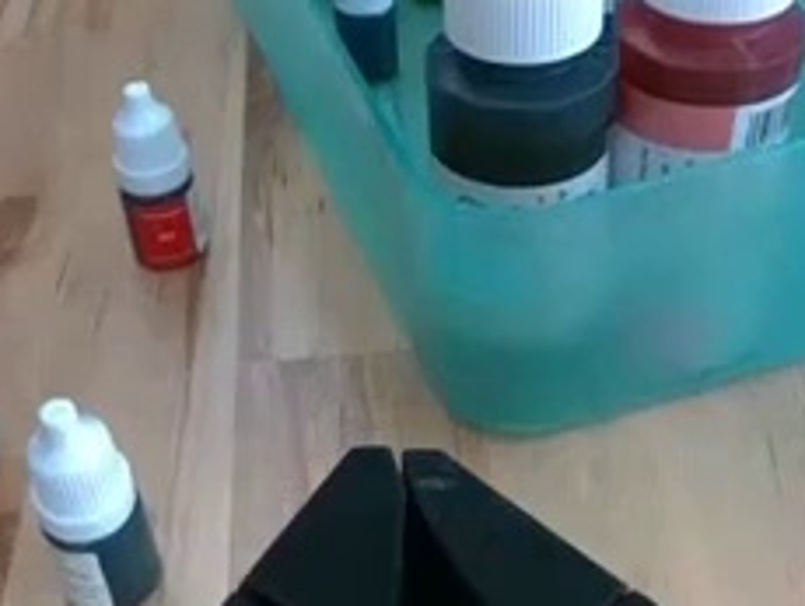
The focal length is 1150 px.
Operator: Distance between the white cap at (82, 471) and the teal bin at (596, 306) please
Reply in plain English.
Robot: That's roughly 9.6 centimetres.
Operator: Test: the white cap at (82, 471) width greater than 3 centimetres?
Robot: No
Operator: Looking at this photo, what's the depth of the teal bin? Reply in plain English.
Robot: It's roughly 20.8 centimetres from the lens.
